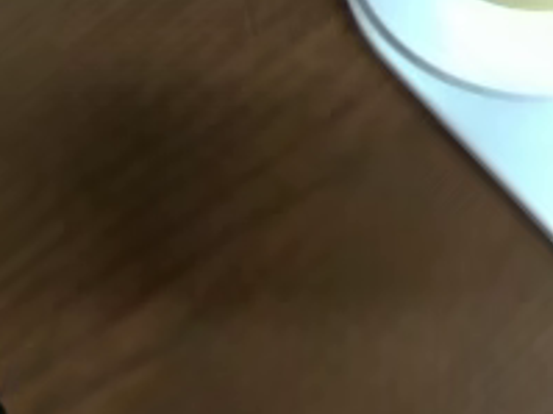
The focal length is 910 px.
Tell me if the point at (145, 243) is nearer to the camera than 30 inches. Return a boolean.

true

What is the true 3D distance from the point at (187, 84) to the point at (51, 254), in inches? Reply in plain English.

The point at (187, 84) and the point at (51, 254) are 3 inches apart.

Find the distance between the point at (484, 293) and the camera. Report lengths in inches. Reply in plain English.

The picture puts the point at (484, 293) at a depth of 12 inches.

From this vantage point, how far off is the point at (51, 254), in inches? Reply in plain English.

The distance between the lens and the point at (51, 254) is 14 inches.

